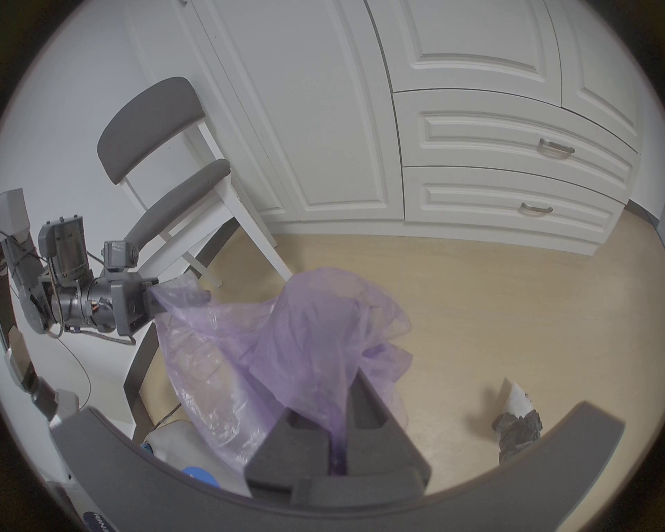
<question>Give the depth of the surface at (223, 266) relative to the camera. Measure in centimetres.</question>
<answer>85.9 cm, roughly.</answer>
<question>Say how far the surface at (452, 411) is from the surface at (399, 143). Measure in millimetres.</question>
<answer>About 618 mm, straight-line.</answer>
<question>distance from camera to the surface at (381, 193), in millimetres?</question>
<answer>Maybe 500 mm.</answer>
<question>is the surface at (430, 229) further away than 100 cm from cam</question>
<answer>No</answer>
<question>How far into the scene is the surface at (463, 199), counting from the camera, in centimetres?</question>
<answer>The surface at (463, 199) sits about 40.6 cm away.</answer>
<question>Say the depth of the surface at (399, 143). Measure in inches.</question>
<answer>Roughly 14.5 in.</answer>
